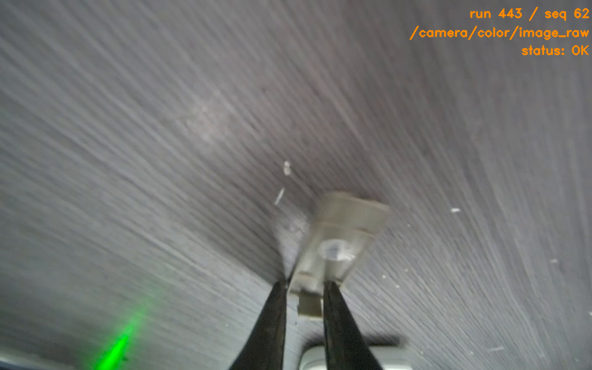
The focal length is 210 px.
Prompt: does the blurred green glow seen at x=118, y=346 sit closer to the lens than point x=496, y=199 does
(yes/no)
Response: No.

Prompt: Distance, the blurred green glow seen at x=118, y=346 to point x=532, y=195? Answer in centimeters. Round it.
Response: 21

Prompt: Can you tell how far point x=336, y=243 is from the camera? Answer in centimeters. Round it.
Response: 9

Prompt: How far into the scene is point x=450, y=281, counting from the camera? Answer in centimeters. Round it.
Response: 10

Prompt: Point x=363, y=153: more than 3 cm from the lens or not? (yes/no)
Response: Yes.

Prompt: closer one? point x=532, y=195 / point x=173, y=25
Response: point x=173, y=25

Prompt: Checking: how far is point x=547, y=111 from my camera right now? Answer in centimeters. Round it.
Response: 7

